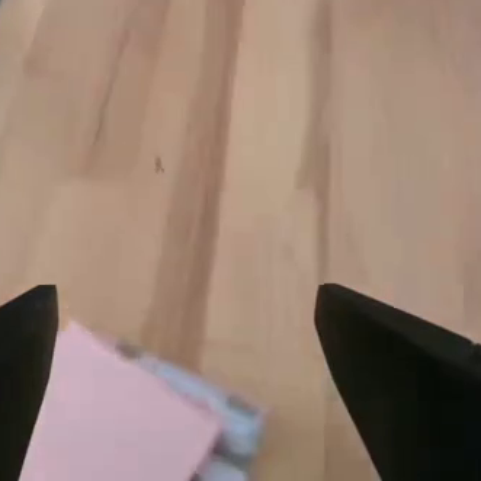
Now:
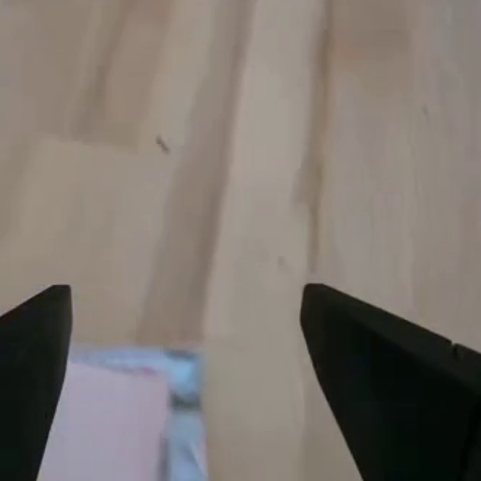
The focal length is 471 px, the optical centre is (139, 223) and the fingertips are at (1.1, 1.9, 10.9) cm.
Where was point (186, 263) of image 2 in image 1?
[187, 271]
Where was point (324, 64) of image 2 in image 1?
[327, 41]
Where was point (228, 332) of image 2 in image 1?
[236, 335]
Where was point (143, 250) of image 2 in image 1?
[145, 264]
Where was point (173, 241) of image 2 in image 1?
[173, 252]
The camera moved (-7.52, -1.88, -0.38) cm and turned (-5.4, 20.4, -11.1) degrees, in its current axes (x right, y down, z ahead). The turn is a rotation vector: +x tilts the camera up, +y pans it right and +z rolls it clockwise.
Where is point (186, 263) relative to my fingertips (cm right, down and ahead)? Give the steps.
Same point in image 1: (187, 271)
Lens distortion: small
Without the rotation = (187, 271) rotated by (5.4, -20.4, 11.1) degrees = (11, 219)
Disparity in x = 11 - 186 = -175 px
Pixels from centre = 11 - 139 = -128 px
Depth = (focal length × move right - pixels from centre × move ahead) / disparity = (471 × (-7.52) - (-128) × (-0.38)) / (-175) = (-3541.92 - 48.64) / (-175) = -3590.56 / (-175) = 20.5 cm
Right of the camera = (x - centre x) × depth / focal length = (186 - 139) × 20.5 / 471 = 2.0 cm
Down from the camera = (y - centre y) × depth / focal length = (263 - 223) × 20.5 / 471 = 1.7 cm
Offset = (right, down, depth) - fingertips = (2.0, 1.7, 20.5) - (1.1, 1.9, 10.9) = (0.9, -0.2, 9.6) cm
Would the fingertips close on that exact spot? no
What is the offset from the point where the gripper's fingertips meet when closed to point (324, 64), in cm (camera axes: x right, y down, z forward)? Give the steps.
Same point in image 1: (327, 41)
Lens distortion: small
Without the rotation = (327, 41) rotated by (5.4, -20.4, 11.1) degrees = (188, 29)
Disparity in x = 188 - 324 = -136 px
Pixels from centre = 188 - 139 = 49 px
Depth = (focal length × move right - pixels from centre × move ahead) / disparity = (471 × (-7.52) - 49 × (-0.38)) / (-136) = (-3541.92 - (-18.62)) / (-136) = -3523.3 / (-136) = 25.9 cm
Right of the camera = (x - centre x) × depth / focal length = (324 - 139) × 25.9 / 471 = 10.2 cm
Down from the camera = (y - centre y) × depth / focal length = (64 - 223) × 25.9 / 471 = -8.7 cm
Offset = (right, down, depth) - fingertips = (10.2, -8.7, 25.9) - (1.1, 1.9, 10.9) = (9.1, -10.6, 15.0) cm
Would the fingertips close on that exact spot? no
